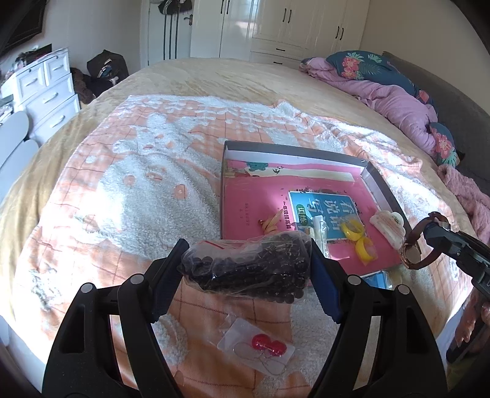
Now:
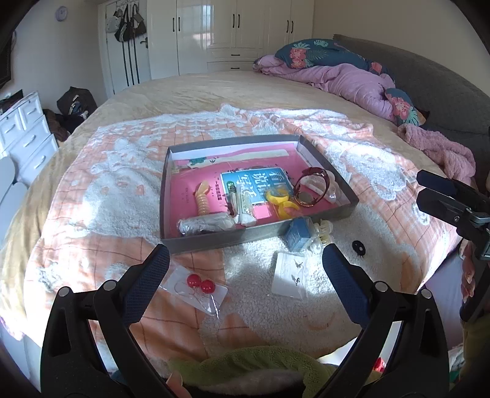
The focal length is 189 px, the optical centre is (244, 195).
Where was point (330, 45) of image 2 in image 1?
[383, 62]
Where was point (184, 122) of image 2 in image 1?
[235, 110]
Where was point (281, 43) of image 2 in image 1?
[329, 48]
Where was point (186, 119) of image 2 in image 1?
[238, 108]
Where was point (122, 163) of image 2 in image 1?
[156, 146]
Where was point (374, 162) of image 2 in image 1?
[423, 204]
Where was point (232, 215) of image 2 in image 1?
hidden
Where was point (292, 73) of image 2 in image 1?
[340, 81]
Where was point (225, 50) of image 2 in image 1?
[271, 43]
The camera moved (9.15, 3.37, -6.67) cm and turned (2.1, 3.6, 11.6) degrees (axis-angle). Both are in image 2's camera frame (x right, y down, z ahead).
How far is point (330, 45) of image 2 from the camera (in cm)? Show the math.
Same point in image 1: (383, 62)
Lens distortion: too large to triangulate
Depth ≈ 98.6 cm
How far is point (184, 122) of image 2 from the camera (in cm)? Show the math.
Same point in image 1: (235, 110)
Lens distortion: too large to triangulate
Depth ≈ 53.8 cm
